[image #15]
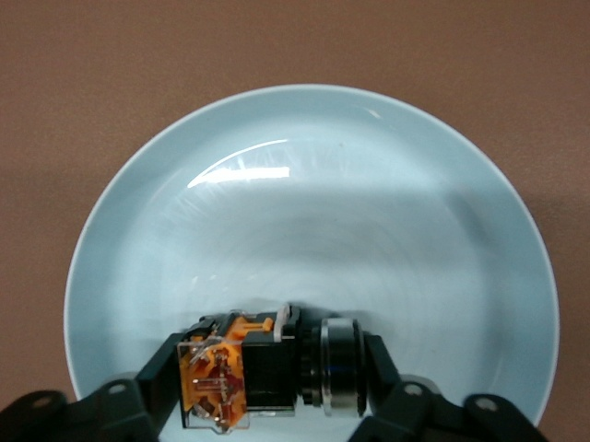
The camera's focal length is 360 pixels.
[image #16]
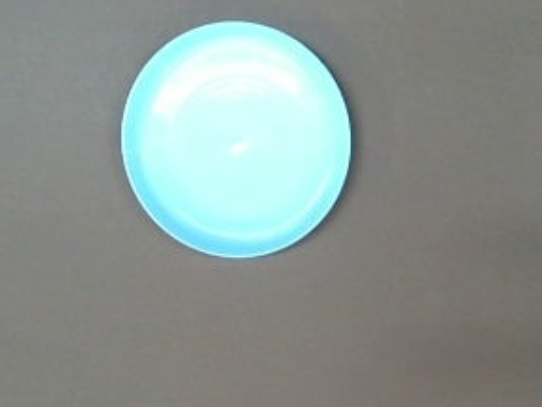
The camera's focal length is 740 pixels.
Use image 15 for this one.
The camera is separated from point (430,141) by 13 cm.
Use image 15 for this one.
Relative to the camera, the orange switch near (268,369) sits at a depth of 12 cm.
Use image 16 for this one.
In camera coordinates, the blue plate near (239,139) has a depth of 61 cm.
